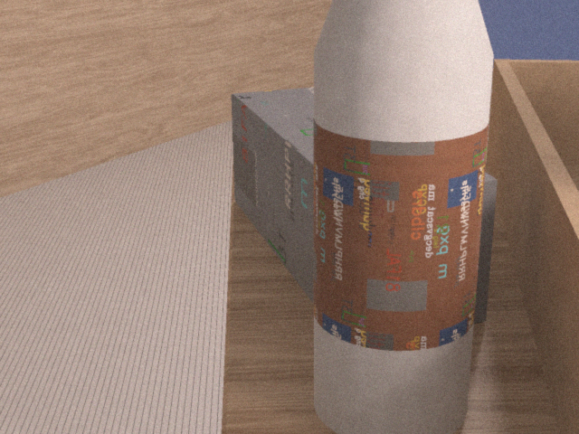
Which of pixel (167, 203) and pixel (249, 25) is at the greater distance from the camera? pixel (249, 25)
What's the depth to pixel (120, 108)? Roughly is fine. 3.4 m
the depth at pixel (564, 257)? Roughly is fine. 0.3 m
What's the z-distance of pixel (284, 0) from the camera? Roughly is fine. 4.1 m
Estimate the true distance between pixel (359, 224) and pixel (167, 203). Roughly is fine. 2.7 m
depth of pixel (359, 224)
Roughly is fine. 0.3 m
Work out how far pixel (4, 179) is from the camera's viewpoint. Roughly is fine. 3.0 m
distance pixel (4, 179) and pixel (564, 257)
Roughly is fine. 2.9 m
